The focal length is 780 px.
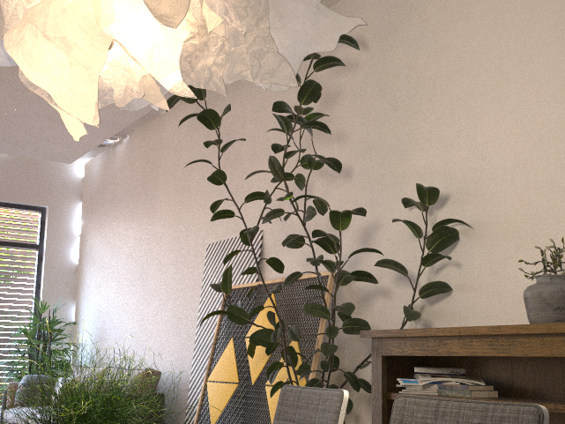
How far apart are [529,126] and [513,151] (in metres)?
0.15

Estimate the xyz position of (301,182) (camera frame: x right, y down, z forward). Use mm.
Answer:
(116, -175, 4722)

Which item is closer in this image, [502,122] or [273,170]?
[502,122]

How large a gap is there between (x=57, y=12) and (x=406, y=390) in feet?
9.86

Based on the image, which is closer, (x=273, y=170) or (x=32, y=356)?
(x=273, y=170)

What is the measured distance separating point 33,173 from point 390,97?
628 centimetres

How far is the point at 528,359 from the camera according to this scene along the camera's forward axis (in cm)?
380

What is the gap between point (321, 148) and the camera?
221 inches

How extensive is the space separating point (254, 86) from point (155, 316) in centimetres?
262

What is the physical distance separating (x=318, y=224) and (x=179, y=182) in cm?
250

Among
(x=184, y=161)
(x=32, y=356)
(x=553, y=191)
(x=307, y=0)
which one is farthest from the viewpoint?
(x=32, y=356)

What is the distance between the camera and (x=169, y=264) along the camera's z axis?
761 cm

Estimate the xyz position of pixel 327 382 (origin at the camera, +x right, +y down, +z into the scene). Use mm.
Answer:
(256, 972, 4450)

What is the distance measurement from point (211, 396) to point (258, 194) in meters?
1.85

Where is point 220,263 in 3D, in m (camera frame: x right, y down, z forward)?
(-0.53, 0.44, 6.64)

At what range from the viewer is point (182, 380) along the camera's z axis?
7064 millimetres

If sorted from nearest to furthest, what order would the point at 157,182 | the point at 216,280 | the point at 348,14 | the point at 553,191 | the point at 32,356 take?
the point at 553,191
the point at 348,14
the point at 216,280
the point at 157,182
the point at 32,356

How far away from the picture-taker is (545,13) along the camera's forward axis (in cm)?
403

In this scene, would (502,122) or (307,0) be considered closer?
(307,0)

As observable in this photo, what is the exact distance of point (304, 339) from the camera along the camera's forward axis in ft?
17.1

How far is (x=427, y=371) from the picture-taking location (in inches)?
163

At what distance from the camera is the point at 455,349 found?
3690 mm

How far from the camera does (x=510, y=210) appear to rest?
406 centimetres
